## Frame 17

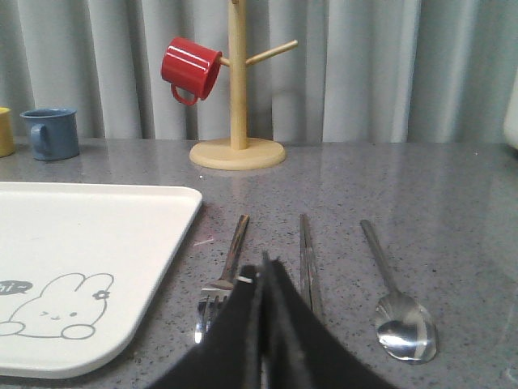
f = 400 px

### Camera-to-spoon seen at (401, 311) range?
27.0 centimeters.

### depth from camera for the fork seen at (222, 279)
30.1 centimeters or so.

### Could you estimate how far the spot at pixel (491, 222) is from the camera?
It's about 39.9 centimeters away.

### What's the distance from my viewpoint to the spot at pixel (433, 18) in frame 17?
It's roughly 64.2 centimeters from the lens.

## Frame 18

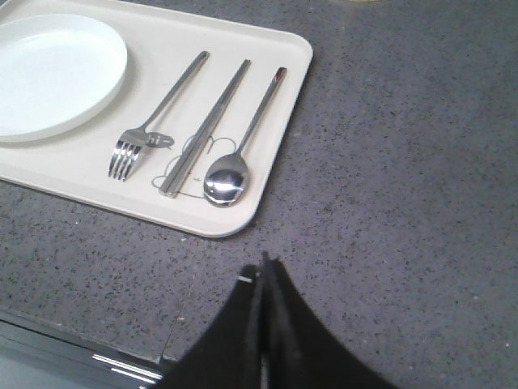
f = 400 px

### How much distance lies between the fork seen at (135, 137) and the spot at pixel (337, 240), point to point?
roughly 19.9 centimeters

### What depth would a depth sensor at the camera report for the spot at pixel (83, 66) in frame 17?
Maybe 72.3 centimeters.

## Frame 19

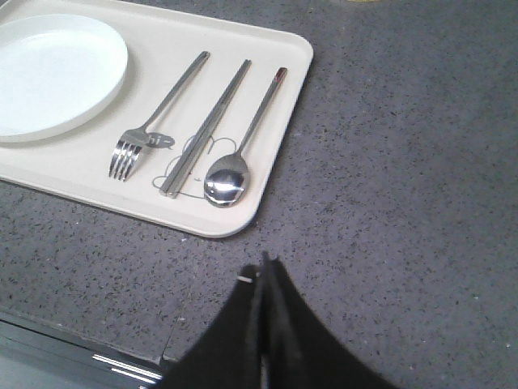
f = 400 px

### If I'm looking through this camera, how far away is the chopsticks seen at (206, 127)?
Roughly 38.0 centimeters.

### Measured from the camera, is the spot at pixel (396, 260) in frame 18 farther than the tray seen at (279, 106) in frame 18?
no

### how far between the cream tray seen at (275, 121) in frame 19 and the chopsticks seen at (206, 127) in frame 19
approx 6.8 centimeters

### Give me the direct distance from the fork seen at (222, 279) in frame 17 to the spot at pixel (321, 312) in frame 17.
Roughly 7.7 centimeters in a straight line.

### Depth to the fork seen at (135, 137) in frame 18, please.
Close to 36.1 centimeters.

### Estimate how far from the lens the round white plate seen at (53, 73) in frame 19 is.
It's about 42.3 centimeters away.

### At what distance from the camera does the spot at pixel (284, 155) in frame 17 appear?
Looks like 61.4 centimeters.

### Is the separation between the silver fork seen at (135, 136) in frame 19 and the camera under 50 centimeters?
yes

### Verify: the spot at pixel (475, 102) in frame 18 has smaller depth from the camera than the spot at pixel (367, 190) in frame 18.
no

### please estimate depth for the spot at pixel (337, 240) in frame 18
Its depth is about 31.6 centimeters.

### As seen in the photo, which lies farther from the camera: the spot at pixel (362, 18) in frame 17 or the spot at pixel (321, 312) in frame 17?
It would be the spot at pixel (362, 18) in frame 17.

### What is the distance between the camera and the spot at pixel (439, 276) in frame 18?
30.0 centimeters.

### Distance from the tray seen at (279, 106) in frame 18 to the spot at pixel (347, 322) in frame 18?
21.4 centimeters or so.

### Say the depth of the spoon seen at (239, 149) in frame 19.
About 35.4 centimeters from the camera.

